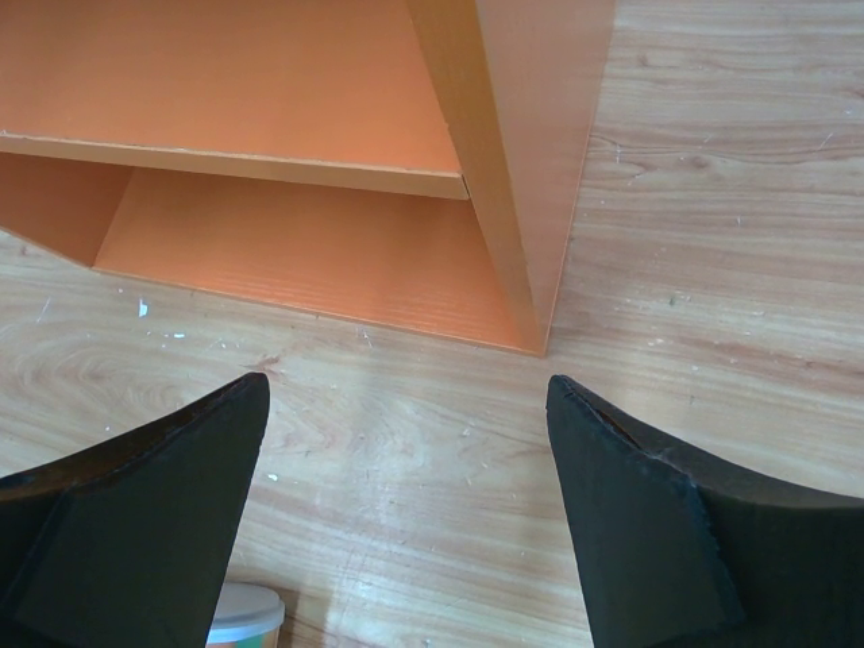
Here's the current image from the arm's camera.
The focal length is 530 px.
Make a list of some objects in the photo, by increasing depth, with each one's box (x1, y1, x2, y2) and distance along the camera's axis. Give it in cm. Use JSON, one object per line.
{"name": "orange wooden shelf", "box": [0, 0, 467, 198], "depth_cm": 14.5}
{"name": "plastic container with lid", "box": [207, 583, 285, 648], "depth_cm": 24.8}
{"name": "orange wooden shelf", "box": [0, 154, 520, 348], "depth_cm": 32.2}

